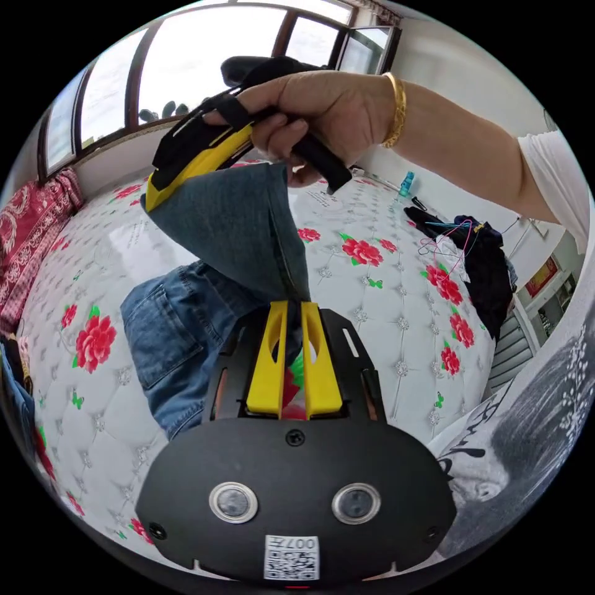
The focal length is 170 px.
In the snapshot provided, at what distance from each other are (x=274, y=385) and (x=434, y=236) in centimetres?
108.3

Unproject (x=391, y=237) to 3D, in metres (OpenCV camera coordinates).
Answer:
(0.375, -0.260, 0.631)

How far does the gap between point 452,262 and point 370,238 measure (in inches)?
19.30

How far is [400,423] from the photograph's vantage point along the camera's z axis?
0.231 metres

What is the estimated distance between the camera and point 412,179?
1.101m

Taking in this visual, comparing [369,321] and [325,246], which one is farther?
[325,246]

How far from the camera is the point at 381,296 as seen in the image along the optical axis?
406mm

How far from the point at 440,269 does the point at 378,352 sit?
0.566 m

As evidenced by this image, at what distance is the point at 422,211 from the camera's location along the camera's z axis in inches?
32.17

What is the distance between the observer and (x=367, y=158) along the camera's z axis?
55.56 inches

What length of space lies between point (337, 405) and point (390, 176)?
2.023m

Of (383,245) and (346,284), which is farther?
(383,245)

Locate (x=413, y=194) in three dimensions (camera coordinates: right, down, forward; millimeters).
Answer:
(1048, -983, 1233)

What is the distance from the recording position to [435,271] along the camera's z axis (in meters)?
0.563

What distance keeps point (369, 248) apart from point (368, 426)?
570mm

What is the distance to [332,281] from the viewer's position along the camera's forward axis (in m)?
0.402

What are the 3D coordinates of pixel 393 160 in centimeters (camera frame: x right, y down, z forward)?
(90.0, -135.9, 120.4)

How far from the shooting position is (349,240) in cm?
53.7

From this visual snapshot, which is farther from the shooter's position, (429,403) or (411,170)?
(411,170)

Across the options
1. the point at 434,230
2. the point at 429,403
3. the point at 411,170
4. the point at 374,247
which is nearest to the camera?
the point at 429,403

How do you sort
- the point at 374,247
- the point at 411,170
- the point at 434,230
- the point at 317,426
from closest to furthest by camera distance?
1. the point at 317,426
2. the point at 374,247
3. the point at 434,230
4. the point at 411,170

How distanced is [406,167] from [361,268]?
1571mm

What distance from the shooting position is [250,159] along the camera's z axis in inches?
40.78
